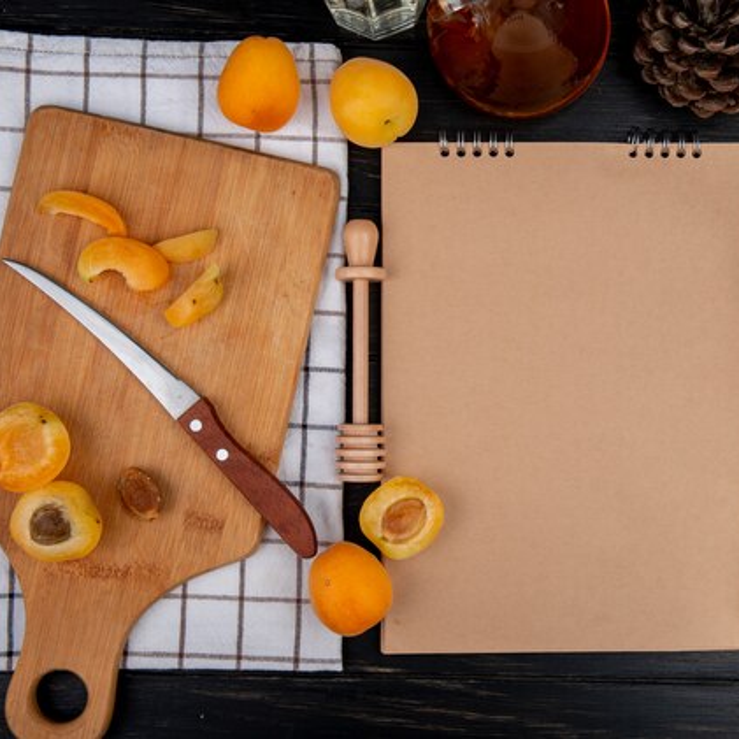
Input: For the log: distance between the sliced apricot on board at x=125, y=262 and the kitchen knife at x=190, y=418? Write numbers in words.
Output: nine centimetres
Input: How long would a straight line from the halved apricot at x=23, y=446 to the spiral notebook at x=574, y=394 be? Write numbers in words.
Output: twenty-nine centimetres
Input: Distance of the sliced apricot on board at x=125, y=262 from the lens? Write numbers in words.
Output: seventy-three centimetres
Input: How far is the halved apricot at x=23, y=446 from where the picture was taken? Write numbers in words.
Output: seventy-two centimetres
